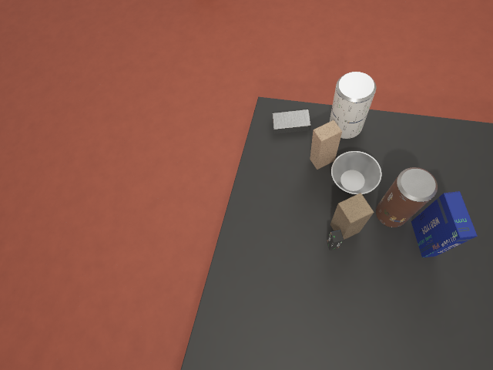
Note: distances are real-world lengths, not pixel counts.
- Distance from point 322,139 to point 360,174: 0.130 meters
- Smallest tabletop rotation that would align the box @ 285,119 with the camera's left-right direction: 2 deg
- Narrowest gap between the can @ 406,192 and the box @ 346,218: 0.040 meters
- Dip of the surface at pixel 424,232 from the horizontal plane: 90 deg
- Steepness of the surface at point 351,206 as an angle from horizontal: 0 deg
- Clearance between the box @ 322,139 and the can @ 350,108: 0.036 meters
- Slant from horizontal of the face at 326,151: 90 deg
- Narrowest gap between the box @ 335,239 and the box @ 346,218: 0.005 meters
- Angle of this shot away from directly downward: 25 deg
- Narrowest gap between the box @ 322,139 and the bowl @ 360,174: 0.009 meters
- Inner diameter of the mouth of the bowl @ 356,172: 0.082 meters
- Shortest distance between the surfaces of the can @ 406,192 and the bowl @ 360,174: 0.019 meters
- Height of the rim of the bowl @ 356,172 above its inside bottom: 0.035 meters
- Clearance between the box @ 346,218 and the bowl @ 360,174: 0.027 meters
